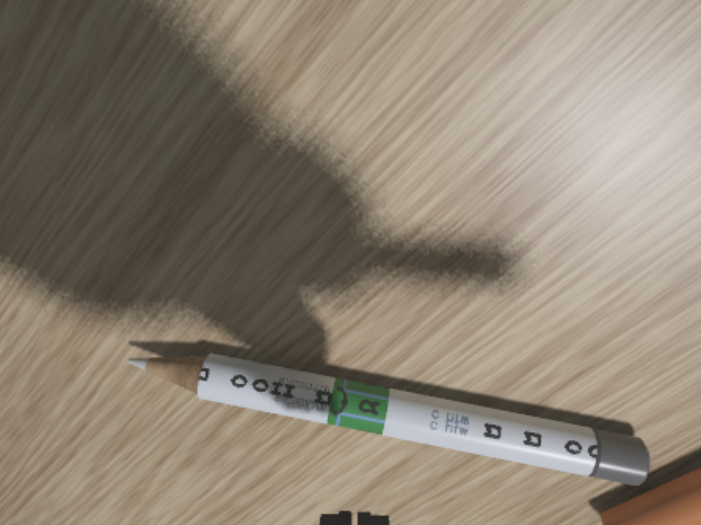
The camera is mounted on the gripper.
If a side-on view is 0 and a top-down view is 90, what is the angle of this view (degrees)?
61
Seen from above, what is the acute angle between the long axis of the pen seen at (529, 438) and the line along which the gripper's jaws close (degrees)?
8
